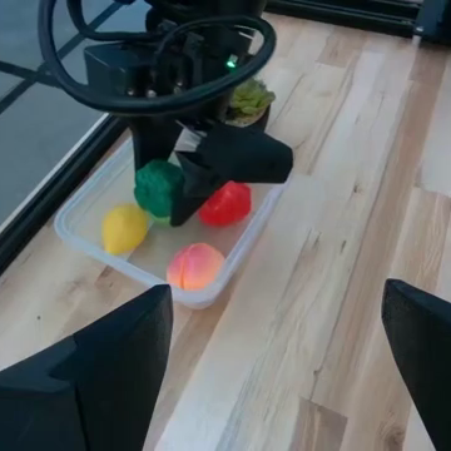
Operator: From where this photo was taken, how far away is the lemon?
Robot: 0.393 m
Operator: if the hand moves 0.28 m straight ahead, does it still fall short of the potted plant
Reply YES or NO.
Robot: YES
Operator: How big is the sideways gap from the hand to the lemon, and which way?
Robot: left by 0.121 m
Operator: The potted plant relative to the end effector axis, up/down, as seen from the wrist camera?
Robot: up by 0.042 m
